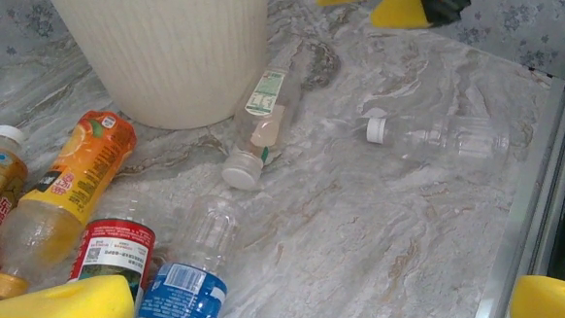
Which direction, left or right as seen in the image, should the blue-label bottle at (180, 300) be nudged to get it farther from the orange bottle at (73, 178)?
Answer: right
If the orange bottle at (73, 178) were shoved to the right across the picture, would it head toward the middle or the edge?
Answer: the middle
If I add a logo on one half, which half keeps it off the blue-label bottle at (180, 300), left or right?
Answer: right
